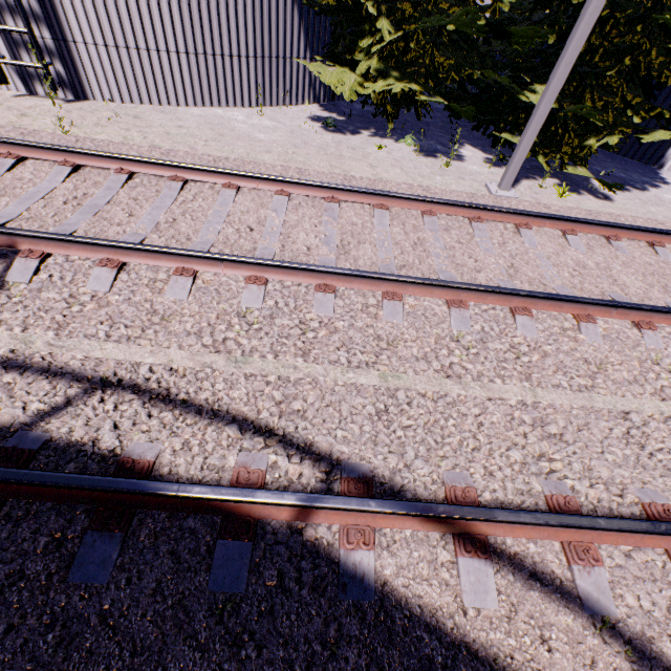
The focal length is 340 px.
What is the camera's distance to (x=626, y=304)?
13.1ft

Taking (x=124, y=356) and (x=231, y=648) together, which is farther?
(x=124, y=356)

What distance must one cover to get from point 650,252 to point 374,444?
599cm

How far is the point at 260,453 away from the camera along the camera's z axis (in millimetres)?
2508

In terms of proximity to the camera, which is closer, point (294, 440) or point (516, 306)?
point (294, 440)

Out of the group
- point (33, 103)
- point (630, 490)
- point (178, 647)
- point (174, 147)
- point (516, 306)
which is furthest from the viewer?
point (33, 103)

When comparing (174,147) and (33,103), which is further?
(33,103)

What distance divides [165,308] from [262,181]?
2.73 metres

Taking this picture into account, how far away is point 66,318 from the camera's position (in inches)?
128

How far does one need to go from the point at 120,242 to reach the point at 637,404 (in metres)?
5.71

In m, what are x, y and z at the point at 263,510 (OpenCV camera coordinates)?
(-0.47, 1.14, 2.19)

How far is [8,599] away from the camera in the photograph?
182 centimetres

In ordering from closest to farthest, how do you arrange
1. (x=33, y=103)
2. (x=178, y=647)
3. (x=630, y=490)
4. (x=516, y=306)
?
1. (x=178, y=647)
2. (x=630, y=490)
3. (x=516, y=306)
4. (x=33, y=103)

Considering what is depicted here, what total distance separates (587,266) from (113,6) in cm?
952

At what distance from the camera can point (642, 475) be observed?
2789mm

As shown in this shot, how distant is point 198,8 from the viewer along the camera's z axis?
6.68 metres

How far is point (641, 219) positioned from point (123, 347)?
8.91 metres

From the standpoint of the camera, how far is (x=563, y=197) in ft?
22.8

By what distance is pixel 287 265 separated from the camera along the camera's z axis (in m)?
3.69

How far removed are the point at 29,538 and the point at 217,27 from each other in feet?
30.0

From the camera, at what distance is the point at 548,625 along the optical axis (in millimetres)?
2039

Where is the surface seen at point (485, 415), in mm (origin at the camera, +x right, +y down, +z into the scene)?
(1379, 735, 3076)

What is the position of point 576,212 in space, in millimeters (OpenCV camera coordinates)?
(4516, -2312, 6297)
